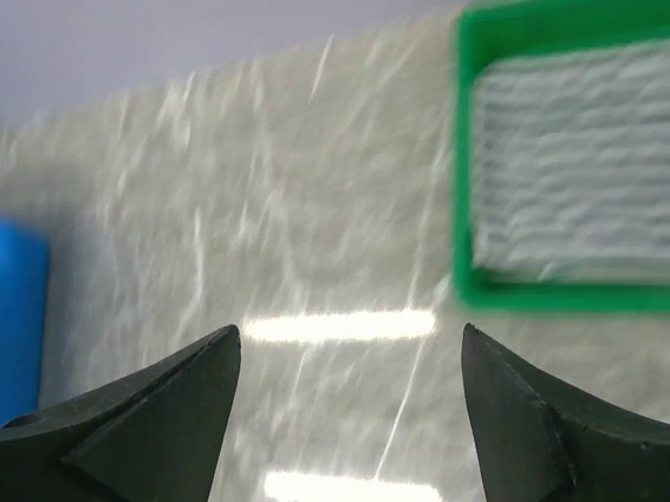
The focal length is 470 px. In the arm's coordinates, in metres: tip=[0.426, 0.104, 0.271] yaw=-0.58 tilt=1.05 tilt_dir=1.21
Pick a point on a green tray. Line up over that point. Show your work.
Green tray: pixel (535, 26)
Where the gripper would land: (474, 343)
Offset right in the image ≈ 0.062 m
Offset up in the image ≈ 0.254 m
Image right, in the arm's axes = (cos(yaw), sin(yaw)) = (cos(-0.58), sin(-0.58)) = (0.836, -0.548)
Image up, in the arm's axes = (-sin(yaw), cos(yaw)) = (0.548, 0.836)
Move = offset right × image right + offset up × image up = 0.062 × (0.836, -0.548) + 0.254 × (0.548, 0.836) = (0.191, 0.178) m
Target = tip + move = (0.426, 0.104) + (0.191, 0.178) = (0.617, 0.282) m
Length of the move = √(0.191² + 0.178²) = 0.261 m
Already lined up (within 0.02 m)? 0.261 ≥ 0.02, so no
